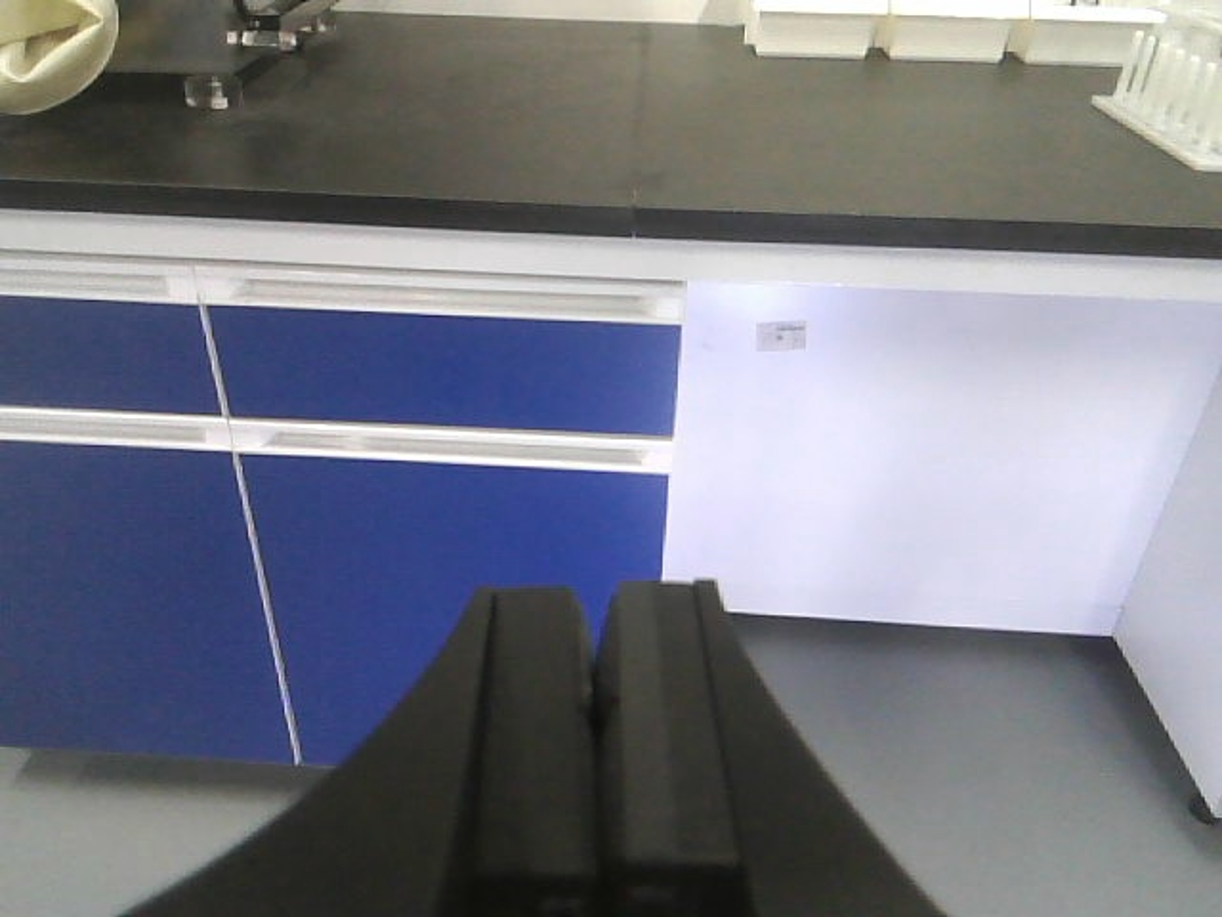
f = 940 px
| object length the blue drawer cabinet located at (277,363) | 38 cm. |
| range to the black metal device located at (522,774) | 8 cm. |
